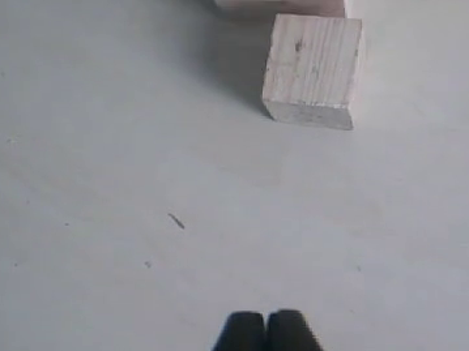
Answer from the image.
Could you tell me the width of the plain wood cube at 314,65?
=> About 0.05 m
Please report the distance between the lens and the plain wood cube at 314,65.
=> About 0.35 m
